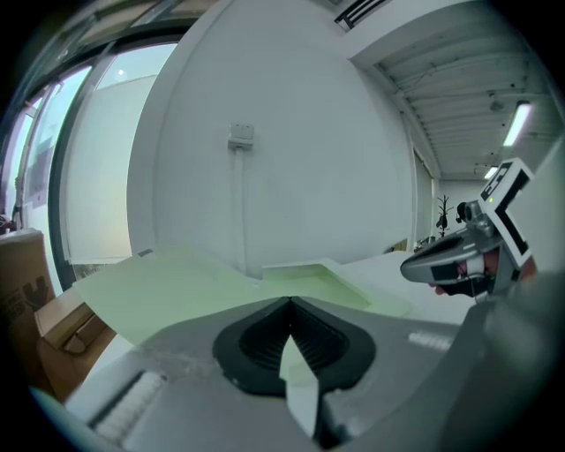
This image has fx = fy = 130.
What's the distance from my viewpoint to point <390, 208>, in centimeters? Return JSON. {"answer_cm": 91.6}
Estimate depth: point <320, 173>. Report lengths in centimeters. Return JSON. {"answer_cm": 56.7}
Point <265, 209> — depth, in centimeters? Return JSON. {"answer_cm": 47.5}
